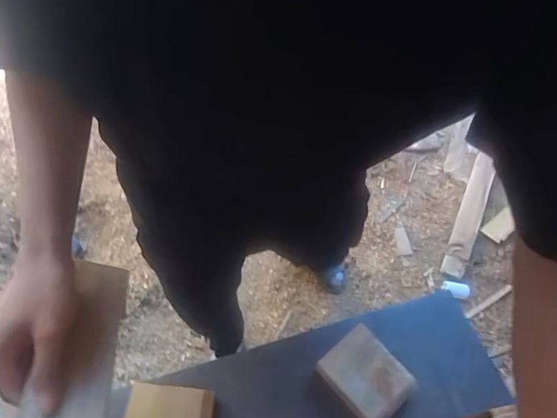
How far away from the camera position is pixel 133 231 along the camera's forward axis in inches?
60.62

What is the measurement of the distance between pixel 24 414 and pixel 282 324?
1.069 m

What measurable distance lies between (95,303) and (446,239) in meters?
1.499

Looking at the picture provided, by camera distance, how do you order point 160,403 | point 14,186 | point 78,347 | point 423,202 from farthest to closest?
1. point 423,202
2. point 14,186
3. point 160,403
4. point 78,347

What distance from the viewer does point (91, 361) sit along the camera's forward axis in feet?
1.252

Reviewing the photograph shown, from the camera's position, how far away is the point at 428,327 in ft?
2.100

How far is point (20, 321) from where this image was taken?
0.336 meters

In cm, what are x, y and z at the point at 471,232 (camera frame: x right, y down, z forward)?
(75.2, 9.4, 162.1)

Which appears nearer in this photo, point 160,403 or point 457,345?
point 160,403

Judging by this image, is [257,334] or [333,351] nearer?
[333,351]

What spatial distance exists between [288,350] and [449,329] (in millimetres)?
251

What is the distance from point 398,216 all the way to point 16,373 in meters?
1.508

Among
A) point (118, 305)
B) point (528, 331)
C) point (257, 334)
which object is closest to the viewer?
point (528, 331)

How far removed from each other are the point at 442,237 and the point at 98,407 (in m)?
1.521

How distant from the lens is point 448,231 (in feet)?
5.488

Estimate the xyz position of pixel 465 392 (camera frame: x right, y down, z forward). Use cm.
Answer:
(25.3, 25.0, 55.5)

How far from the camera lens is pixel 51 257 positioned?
359 mm

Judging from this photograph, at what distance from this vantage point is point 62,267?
364 millimetres

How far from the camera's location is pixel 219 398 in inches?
21.52

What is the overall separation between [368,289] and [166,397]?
106.0 cm

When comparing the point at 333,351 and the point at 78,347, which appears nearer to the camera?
the point at 78,347

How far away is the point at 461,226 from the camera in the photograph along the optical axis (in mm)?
1656

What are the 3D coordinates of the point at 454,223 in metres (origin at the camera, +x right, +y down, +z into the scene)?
(0.716, 0.060, 1.687)
